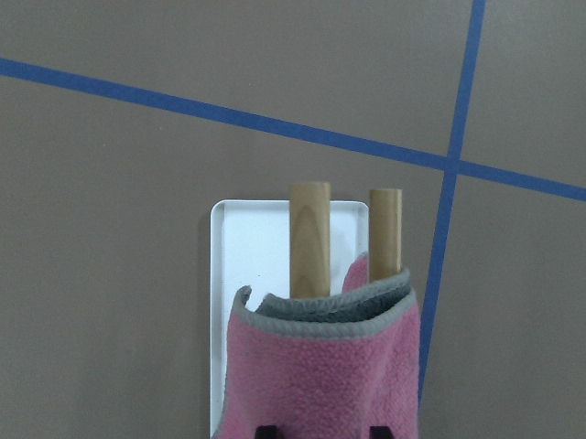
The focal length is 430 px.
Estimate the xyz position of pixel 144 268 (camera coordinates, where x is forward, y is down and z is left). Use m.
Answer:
(0.270, 0.029, 0.095)

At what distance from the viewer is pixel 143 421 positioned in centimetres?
27.1

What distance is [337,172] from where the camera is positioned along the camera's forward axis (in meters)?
0.292

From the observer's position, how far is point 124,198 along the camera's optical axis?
268 millimetres

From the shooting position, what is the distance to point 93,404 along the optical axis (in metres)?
0.265

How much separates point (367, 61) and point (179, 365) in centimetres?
24.0

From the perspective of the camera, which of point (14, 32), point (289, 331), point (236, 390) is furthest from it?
point (14, 32)

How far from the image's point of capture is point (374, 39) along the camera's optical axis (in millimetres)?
296

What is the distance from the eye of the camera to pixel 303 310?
0.136 meters

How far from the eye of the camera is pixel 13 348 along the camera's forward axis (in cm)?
25.7

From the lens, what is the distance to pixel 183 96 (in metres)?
0.274

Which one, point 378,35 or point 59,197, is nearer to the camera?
point 59,197

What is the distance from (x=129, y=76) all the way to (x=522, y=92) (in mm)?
278

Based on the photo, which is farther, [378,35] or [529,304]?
[529,304]

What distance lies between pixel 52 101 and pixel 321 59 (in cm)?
17.3

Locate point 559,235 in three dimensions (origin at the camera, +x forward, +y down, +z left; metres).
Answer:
(0.323, 0.010, -0.203)

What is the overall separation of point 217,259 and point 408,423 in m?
0.165

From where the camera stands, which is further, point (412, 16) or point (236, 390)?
point (412, 16)

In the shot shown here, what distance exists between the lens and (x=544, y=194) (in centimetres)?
32.1

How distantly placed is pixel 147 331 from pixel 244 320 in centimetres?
16.0

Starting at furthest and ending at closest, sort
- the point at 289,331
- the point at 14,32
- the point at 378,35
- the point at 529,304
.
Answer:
the point at 529,304 → the point at 378,35 → the point at 14,32 → the point at 289,331

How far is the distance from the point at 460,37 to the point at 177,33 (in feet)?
0.651

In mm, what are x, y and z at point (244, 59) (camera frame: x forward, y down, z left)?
(280, -107, 32)
